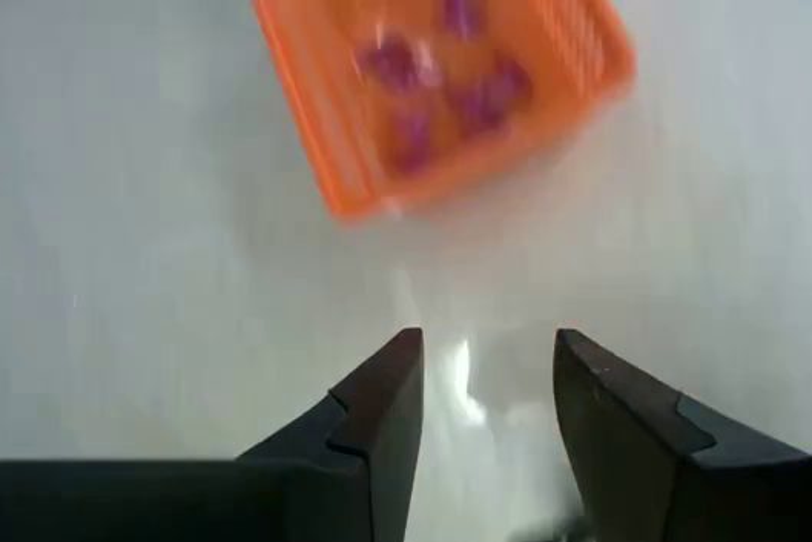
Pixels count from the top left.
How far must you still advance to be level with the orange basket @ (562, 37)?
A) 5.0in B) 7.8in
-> A)
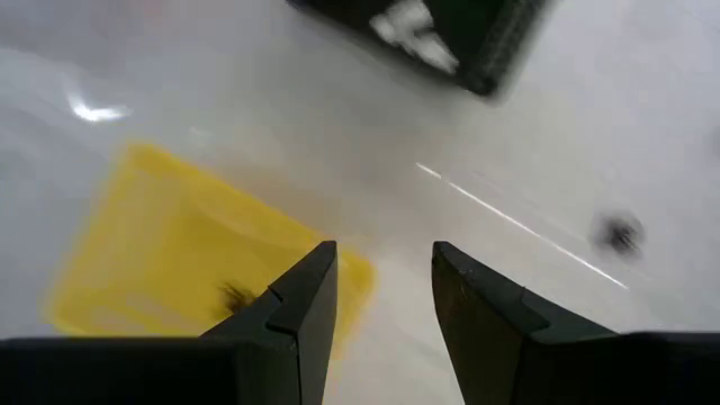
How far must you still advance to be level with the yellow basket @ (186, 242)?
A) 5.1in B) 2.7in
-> A)
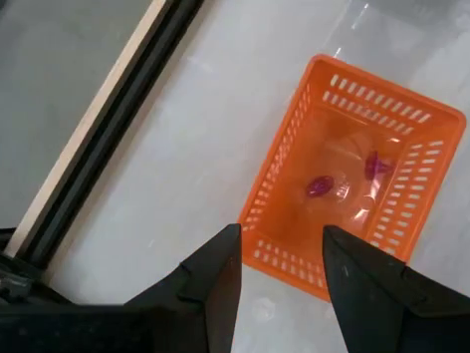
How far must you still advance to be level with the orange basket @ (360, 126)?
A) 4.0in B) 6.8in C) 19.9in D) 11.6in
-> B)
